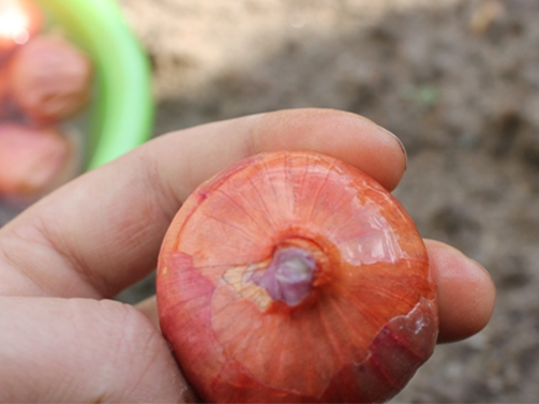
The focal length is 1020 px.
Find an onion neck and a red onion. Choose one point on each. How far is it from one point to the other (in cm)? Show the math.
Onion neck: pixel (288, 274), depth ≈ 20.1 cm
Red onion: pixel (24, 161), depth ≈ 35.5 cm
Offset across the image ≈ 9.2 cm
Depth offset = 35.5 - 20.1 = 15.4 cm
Total distance = √(offset across the image² + depth offset²) = √(9.2² + 15.4²) = 17.9 cm
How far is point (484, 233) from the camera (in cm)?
34.6
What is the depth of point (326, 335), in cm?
20.3
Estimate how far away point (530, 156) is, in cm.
35.6
